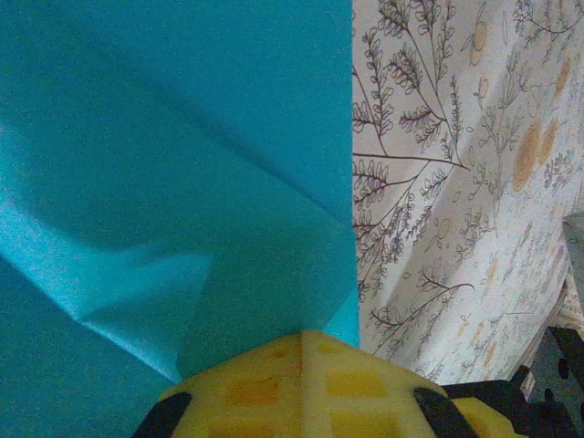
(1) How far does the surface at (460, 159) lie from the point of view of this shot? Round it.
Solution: 14 cm.
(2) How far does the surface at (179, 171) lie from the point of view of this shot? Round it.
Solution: 6 cm.
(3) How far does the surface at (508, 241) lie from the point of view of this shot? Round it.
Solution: 22 cm.
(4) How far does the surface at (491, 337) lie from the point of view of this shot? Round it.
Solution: 26 cm.
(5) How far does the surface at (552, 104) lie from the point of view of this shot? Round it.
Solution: 21 cm.
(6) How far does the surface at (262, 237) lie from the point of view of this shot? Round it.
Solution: 7 cm.
